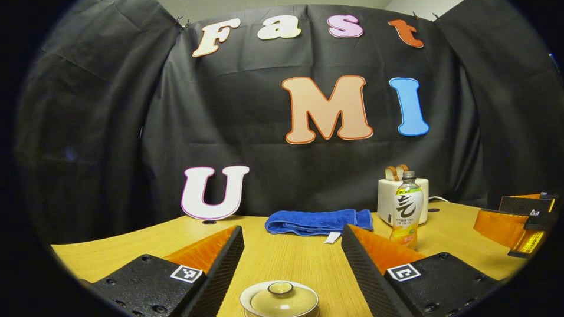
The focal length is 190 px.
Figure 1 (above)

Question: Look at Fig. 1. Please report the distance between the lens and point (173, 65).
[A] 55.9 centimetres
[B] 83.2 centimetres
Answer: B

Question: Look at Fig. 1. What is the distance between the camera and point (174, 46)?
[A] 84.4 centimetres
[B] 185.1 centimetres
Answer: A

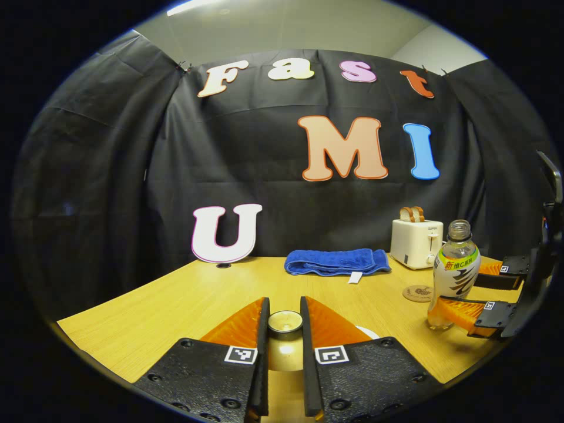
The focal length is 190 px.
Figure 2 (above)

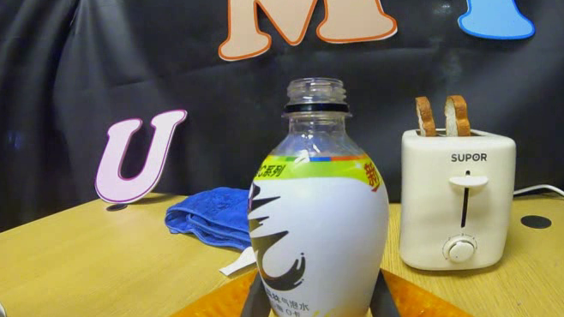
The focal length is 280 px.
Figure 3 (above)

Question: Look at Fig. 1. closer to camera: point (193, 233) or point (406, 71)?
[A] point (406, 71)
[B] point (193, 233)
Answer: B

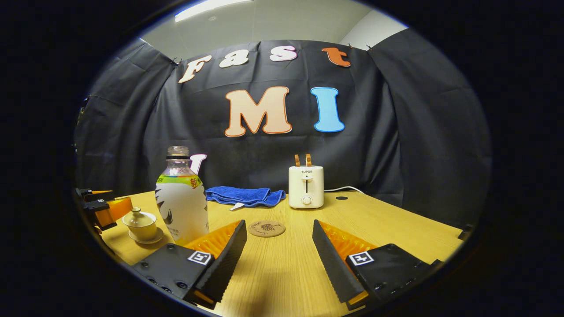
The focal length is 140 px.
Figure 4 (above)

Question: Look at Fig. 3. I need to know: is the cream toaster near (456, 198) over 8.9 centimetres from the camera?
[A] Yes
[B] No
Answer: A

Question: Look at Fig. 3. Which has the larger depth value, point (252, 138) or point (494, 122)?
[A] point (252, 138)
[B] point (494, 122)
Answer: A

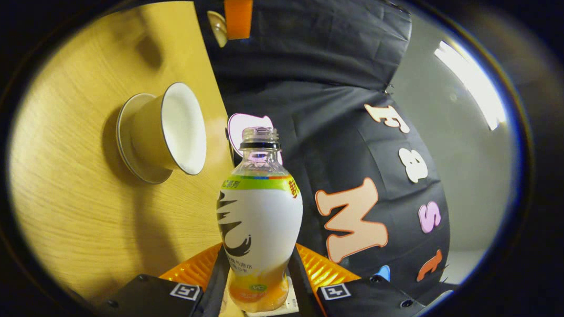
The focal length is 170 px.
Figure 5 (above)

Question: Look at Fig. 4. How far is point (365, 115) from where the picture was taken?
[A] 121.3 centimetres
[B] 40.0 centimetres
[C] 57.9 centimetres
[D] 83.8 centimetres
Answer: C

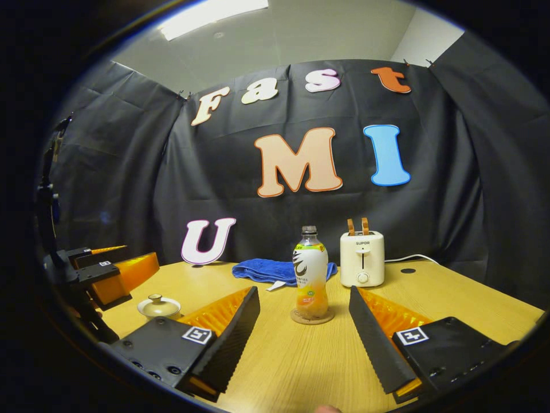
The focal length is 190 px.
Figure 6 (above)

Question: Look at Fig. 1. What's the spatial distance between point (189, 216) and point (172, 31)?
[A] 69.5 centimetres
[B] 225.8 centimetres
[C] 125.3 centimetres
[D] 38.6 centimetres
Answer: C

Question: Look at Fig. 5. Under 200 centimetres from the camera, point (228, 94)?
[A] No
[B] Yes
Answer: B

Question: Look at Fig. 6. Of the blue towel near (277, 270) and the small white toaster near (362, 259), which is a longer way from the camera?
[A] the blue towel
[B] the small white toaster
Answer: A

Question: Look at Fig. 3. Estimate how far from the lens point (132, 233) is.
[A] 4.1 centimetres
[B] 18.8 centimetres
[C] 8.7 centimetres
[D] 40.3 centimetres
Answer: D

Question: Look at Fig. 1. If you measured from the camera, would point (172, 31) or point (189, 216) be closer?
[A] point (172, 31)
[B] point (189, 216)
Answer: B

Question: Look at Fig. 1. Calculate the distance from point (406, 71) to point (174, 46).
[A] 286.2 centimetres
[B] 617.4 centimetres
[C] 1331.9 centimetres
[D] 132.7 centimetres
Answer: D

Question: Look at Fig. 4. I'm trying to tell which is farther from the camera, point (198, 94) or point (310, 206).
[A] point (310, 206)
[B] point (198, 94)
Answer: B

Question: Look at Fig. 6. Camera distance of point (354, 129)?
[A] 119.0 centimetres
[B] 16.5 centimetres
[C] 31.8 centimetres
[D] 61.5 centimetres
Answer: D

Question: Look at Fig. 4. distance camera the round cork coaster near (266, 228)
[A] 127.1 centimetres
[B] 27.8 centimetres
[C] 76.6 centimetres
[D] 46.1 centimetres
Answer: B

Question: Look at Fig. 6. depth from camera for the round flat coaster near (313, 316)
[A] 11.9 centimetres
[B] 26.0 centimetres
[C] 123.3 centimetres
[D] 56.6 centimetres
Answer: B

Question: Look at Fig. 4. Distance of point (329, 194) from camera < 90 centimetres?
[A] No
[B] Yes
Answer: B

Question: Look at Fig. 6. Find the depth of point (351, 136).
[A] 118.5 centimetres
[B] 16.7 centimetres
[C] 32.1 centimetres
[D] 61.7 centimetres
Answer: D

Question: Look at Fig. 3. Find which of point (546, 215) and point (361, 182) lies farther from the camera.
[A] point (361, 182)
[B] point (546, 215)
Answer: B

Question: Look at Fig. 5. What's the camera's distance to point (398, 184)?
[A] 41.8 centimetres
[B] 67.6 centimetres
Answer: B

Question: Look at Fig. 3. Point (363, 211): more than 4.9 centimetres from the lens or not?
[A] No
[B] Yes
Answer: B

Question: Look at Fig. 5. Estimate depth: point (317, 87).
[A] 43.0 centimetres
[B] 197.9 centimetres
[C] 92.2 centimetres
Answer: C

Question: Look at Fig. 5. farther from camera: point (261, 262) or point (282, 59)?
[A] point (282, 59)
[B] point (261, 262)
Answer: A

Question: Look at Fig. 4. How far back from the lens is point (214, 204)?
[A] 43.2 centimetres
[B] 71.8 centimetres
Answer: A

